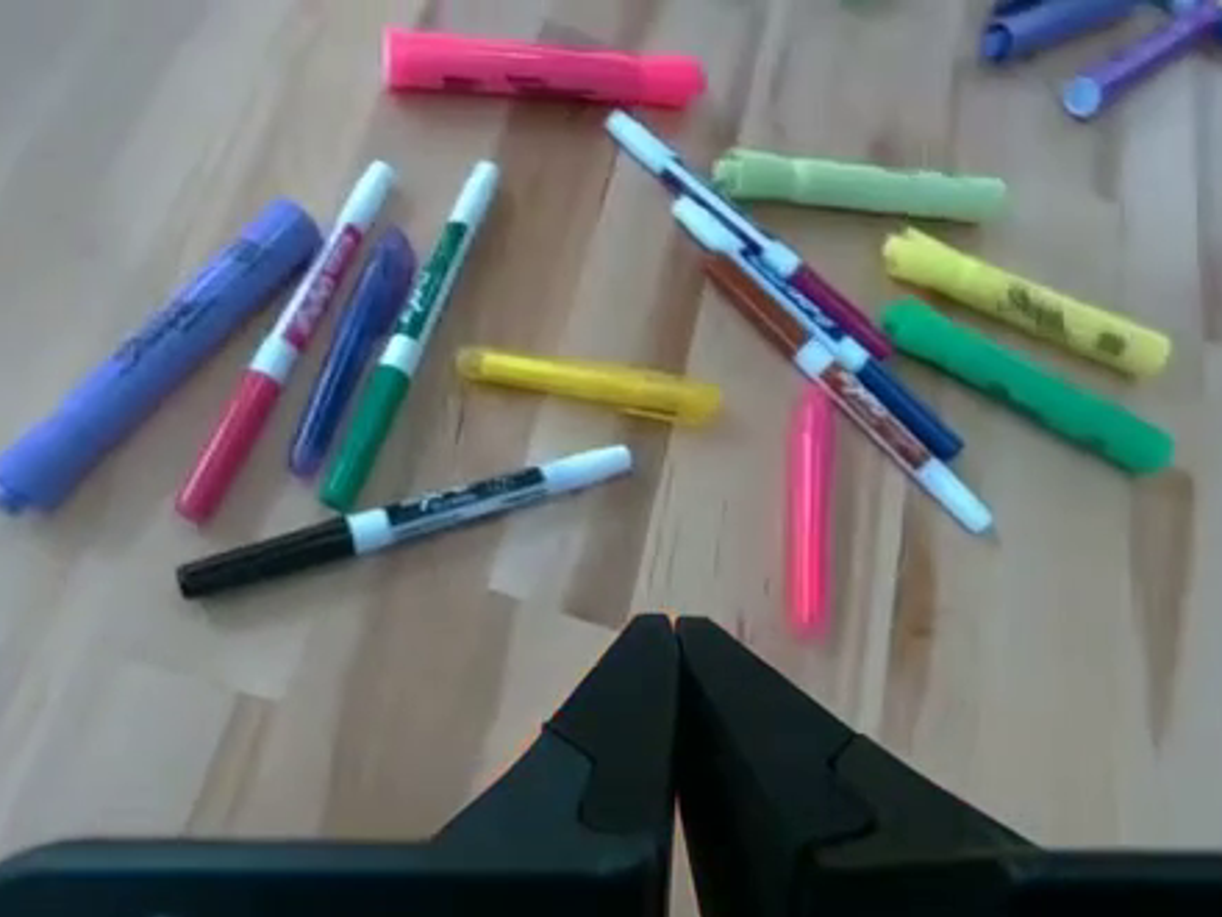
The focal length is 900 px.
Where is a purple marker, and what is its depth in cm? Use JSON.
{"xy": [45, 462], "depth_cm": 23.6}
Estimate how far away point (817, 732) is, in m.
0.075
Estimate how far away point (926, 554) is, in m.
0.313
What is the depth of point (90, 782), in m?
0.226
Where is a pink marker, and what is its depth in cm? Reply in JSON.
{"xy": [434, 59], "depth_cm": 31.5}
